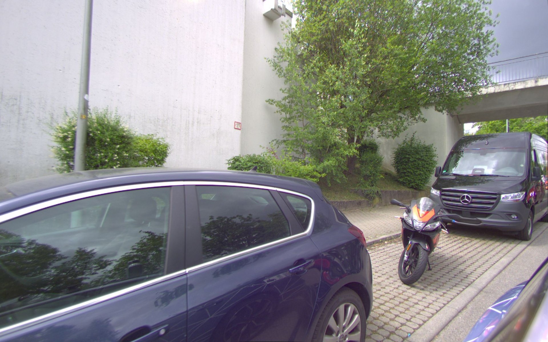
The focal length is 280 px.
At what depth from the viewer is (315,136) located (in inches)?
389

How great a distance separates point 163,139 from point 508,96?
1714 centimetres

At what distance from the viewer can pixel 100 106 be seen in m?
5.80

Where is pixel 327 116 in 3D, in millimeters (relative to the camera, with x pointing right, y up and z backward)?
(2031, 1760, -10103)

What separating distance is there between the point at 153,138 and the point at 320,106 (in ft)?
18.7

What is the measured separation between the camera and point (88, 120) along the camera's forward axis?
427 cm

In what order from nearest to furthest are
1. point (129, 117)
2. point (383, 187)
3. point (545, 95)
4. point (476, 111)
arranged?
point (129, 117) → point (383, 187) → point (545, 95) → point (476, 111)

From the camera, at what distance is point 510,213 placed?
592 centimetres

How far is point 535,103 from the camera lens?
16.0 meters

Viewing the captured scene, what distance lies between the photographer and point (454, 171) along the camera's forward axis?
727cm

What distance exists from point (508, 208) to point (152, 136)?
791cm

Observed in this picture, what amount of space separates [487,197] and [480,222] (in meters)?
0.54

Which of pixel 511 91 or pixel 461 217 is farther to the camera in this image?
pixel 511 91

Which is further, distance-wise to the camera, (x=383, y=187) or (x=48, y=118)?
(x=383, y=187)

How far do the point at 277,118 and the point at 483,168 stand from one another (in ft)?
23.3

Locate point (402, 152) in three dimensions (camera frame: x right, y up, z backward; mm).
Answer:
(6797, 751, -14592)

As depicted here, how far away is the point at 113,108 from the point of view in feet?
19.6

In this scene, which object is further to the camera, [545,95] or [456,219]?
[545,95]

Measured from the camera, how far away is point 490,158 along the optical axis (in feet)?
26.2

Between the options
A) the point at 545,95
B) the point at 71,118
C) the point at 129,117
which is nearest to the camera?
the point at 71,118

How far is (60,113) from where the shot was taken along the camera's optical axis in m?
5.28

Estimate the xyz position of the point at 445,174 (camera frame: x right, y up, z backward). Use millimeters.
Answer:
(4631, -180, -7491)

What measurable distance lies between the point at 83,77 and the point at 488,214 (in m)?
8.21
